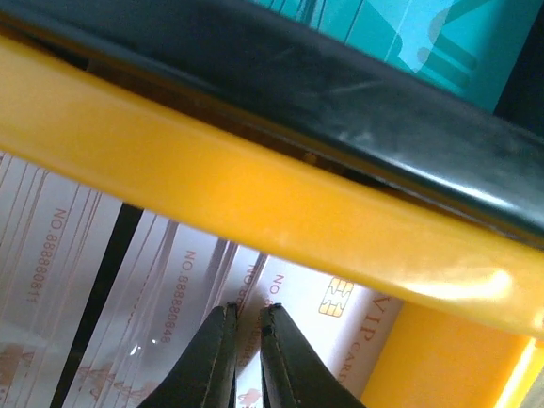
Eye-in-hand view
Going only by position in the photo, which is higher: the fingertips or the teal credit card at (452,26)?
the teal credit card at (452,26)
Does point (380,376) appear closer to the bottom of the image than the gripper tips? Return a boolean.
true
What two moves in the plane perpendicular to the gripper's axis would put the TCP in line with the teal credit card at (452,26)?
62 millimeters to the right, then 70 millimeters up
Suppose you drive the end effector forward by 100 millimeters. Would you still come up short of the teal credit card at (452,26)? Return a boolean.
false
